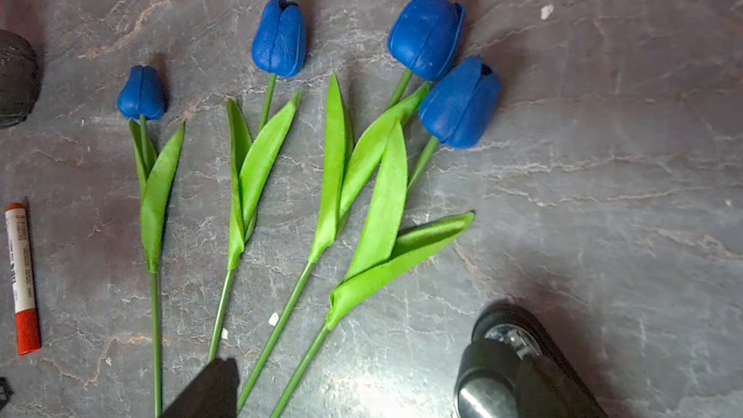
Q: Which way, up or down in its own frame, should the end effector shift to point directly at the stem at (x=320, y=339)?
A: down
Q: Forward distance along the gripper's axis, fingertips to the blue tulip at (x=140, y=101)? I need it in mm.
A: roughly 242mm
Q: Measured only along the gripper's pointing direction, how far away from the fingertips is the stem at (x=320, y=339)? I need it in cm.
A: roughly 11.3cm
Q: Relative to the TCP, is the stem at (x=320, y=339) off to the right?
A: no
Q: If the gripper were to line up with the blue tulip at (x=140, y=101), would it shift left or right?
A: left
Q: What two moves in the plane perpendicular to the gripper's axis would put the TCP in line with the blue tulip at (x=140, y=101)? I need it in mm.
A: 184mm left, 26mm down
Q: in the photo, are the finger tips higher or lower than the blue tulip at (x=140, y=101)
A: lower
